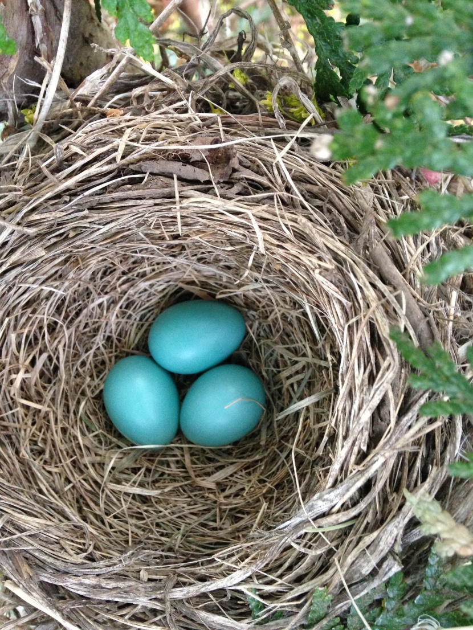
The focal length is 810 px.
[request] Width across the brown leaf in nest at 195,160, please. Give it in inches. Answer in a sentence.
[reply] The brown leaf in nest at 195,160 has a width of 0.4 inches.
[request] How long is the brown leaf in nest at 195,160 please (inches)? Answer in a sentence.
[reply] Measured end to end, the brown leaf in nest at 195,160 is approximately 1.1 inches.
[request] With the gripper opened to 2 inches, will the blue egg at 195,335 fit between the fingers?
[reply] Yes
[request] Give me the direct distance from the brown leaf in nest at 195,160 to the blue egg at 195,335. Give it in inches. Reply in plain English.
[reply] Straight-line distance, the brown leaf in nest at 195,160 to the blue egg at 195,335: 2.2 inches.
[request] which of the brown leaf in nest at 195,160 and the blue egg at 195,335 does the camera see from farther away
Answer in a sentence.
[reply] Seen from the camera, of the brown leaf in nest at 195,160 and the blue egg at 195,335 the further one is the blue egg.
